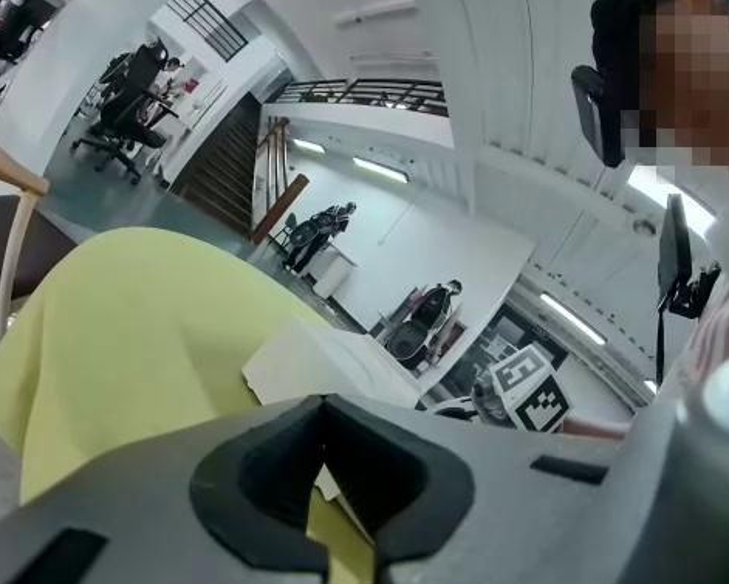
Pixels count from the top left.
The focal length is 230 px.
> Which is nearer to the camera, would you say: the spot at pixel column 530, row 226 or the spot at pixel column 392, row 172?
the spot at pixel column 530, row 226
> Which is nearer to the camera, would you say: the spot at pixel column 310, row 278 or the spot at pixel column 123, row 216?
the spot at pixel column 123, row 216
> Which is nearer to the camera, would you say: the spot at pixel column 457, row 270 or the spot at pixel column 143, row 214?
the spot at pixel column 143, row 214
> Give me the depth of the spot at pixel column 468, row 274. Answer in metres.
3.25 meters
